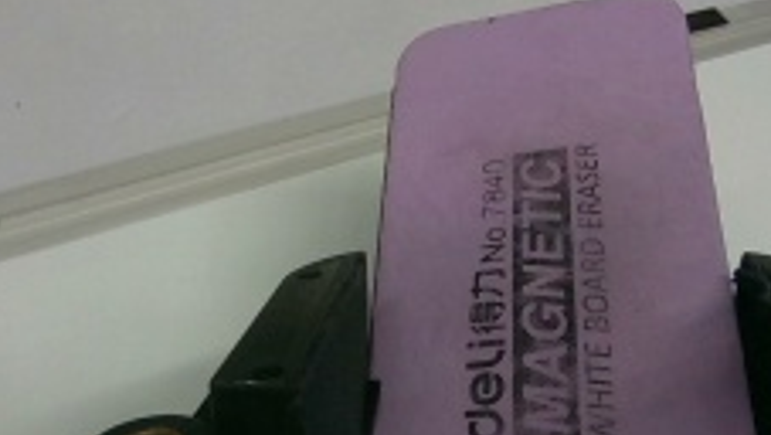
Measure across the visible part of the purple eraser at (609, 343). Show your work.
Actual size ≈ 4.5 cm
Opposite edges: (375, 343), (738, 343)
Apparent size = 738 − 375 = 363 px
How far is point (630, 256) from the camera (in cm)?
9.2
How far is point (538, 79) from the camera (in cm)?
10.6
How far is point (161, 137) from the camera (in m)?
0.19
